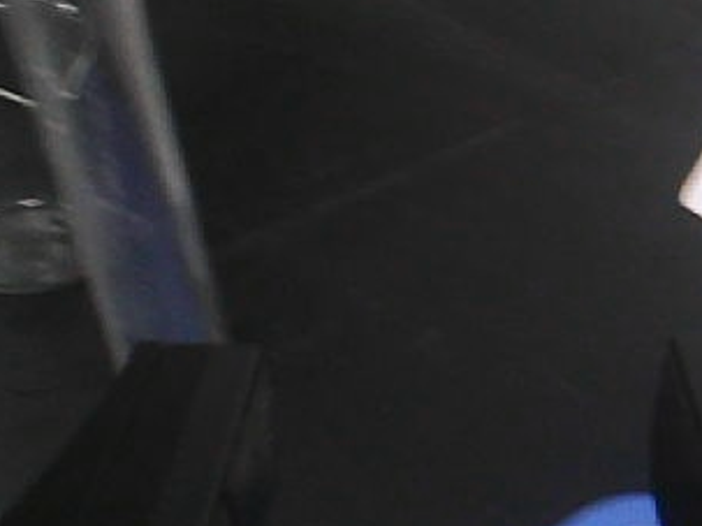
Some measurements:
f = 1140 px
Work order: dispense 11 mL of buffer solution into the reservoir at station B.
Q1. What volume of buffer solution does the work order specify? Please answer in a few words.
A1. 11 mL

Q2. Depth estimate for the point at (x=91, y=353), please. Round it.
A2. 48 centimeters

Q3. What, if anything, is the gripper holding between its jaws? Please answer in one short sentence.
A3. The gripper does not appear to be holding anything.

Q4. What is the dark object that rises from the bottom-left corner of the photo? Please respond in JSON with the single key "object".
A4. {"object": "gripper finger"}

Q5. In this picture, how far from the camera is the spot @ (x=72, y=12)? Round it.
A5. 24 centimeters

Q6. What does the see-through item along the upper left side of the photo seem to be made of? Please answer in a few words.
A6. Clear plastic or glass

